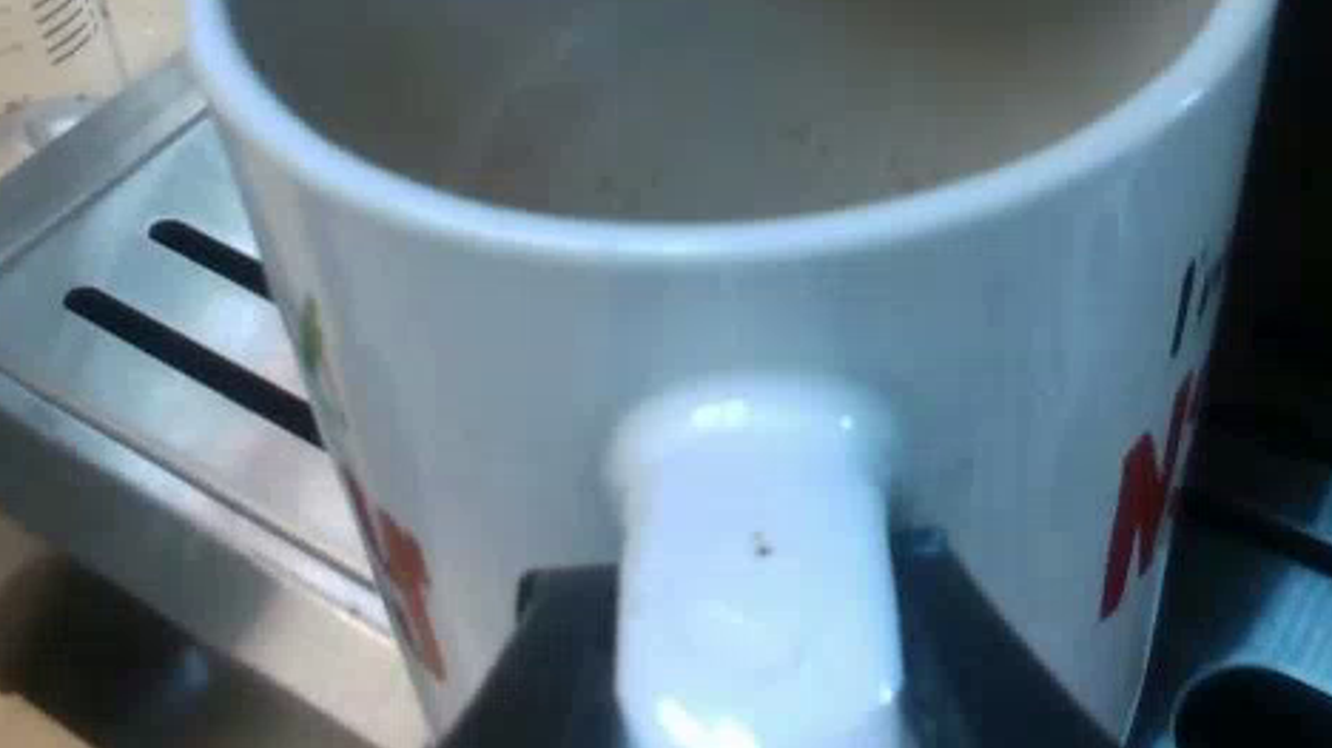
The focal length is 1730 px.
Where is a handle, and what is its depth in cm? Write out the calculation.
Pixel: (755, 644)
Edges: (614, 666), (902, 655)
Size in pixels = √((902 − 614)² + (666 − 655)²) = 288 px
Physical size ≈ 1.6 cm
Depth = focal length × physical size / size in pixels = 1730 × 1.6 / 288 = 9.6 cm
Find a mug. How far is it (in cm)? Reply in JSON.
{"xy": [730, 72], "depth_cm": 18.5}
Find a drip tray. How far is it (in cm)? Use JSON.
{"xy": [78, 484], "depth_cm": 21.9}
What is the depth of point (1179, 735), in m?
0.189
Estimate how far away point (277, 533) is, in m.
0.211
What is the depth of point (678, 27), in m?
0.181
